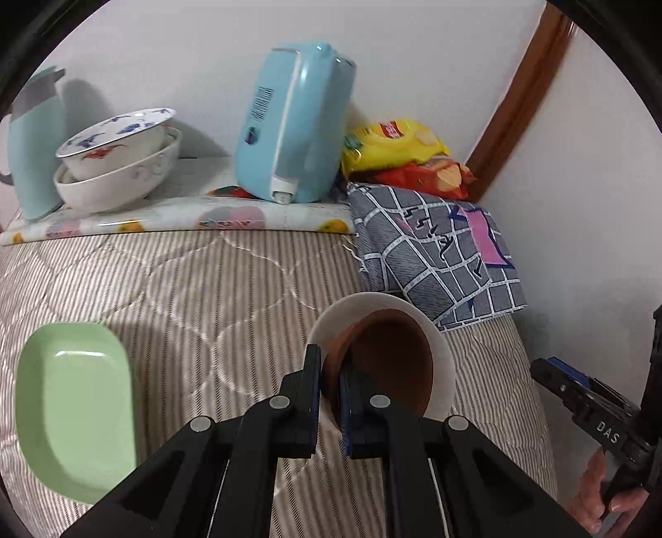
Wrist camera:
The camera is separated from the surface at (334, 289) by 26.7 cm.
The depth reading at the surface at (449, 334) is 27.5 cm.
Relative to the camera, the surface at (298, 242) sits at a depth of 29.0 cm.
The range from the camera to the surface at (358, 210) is 27.4 cm.
